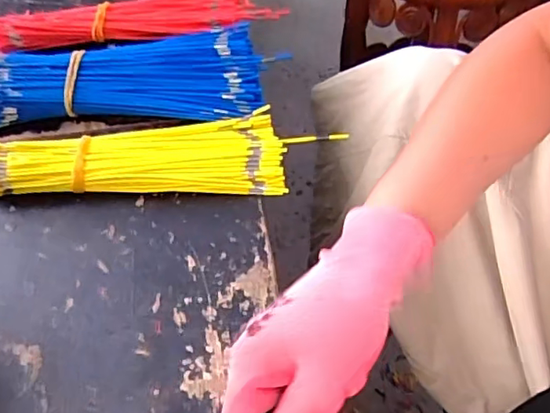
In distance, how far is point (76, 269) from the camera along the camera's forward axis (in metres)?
0.41

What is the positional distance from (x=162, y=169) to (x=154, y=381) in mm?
159

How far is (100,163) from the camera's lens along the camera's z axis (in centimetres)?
43.4

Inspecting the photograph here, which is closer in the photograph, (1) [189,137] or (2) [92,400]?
(2) [92,400]

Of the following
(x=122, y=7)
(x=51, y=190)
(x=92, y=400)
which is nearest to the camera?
(x=92, y=400)

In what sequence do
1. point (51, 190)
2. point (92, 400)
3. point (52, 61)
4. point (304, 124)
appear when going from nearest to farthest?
point (92, 400), point (51, 190), point (52, 61), point (304, 124)

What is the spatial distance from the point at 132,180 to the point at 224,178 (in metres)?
0.07

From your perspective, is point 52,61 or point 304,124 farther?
point 304,124

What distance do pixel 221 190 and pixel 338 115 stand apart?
230mm

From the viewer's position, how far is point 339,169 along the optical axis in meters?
0.59

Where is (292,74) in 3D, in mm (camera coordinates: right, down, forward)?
(41, -310, 1350)

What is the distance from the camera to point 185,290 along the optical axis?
1.282ft

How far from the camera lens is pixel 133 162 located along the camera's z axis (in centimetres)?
43.6

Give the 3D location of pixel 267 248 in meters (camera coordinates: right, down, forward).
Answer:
(-0.005, 0.030, 0.407)

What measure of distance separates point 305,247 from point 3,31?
64.5 centimetres

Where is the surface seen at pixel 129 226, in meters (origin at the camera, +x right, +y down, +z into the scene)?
(-0.108, 0.015, 0.424)

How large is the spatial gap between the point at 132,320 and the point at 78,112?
19.6cm

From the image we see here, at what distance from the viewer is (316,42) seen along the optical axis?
4.546 ft

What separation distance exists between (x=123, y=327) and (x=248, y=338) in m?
0.13

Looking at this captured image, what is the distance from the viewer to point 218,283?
39.2 cm

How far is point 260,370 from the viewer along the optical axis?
27.2 centimetres

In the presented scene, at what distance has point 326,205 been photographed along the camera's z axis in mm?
605

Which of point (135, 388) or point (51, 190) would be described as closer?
point (135, 388)
